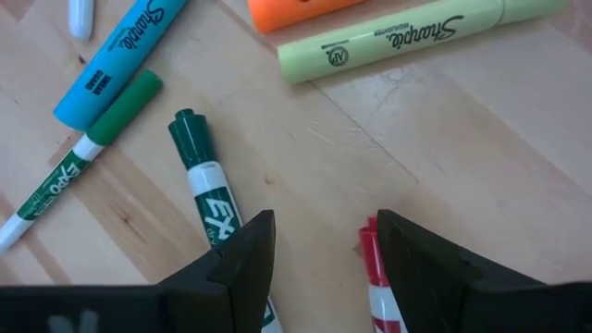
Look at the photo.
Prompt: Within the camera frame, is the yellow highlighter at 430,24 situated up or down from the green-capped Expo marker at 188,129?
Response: up

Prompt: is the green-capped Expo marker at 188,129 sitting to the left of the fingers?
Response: yep

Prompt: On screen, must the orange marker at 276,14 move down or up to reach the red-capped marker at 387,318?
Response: down

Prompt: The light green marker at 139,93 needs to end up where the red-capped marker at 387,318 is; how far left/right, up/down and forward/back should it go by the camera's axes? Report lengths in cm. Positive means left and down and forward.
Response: [-11.6, +9.8, -3.1]

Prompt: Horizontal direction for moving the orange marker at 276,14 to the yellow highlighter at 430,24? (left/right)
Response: right

